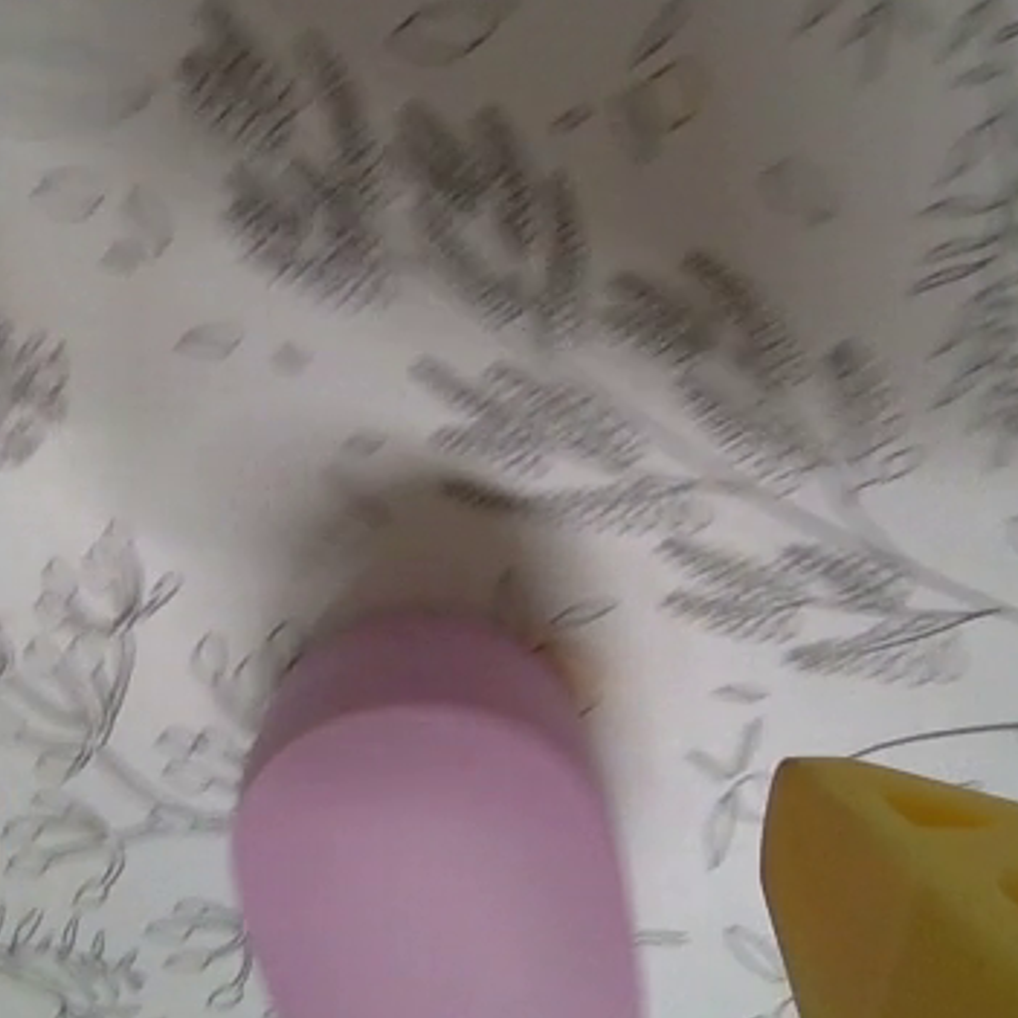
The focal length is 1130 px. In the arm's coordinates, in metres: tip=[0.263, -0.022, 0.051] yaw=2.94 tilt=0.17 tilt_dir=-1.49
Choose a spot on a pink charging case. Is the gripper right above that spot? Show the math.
Pink charging case: at (424, 862)
Spot straight below the gripper: (375, 675)
Error right in the picture ≈ 0.005 m
Error up in the picture ≈ -0.018 m
Picture right, in the arm's axes = (cos(yaw), sin(yaw)) = (cos(2.94), sin(2.94)) = (-0.980, 0.200)
Picture up, in the arm's axes = (-sin(yaw), cos(yaw)) = (-0.200, -0.980)
Move = error right × picture right + error up × picture up = 0.005 × (-0.980, 0.200) + (-0.018) × (-0.200, -0.980) = (-0.001, 0.019) m
Goal = tip + move = (0.263, -0.022) + (-0.001, 0.019) = (0.262, -0.003) m
Length of the move = √((-0.001)² + 0.019²) = 0.019 m
Lined up (within 0.02 m)? 0.019 < 0.02, so yes
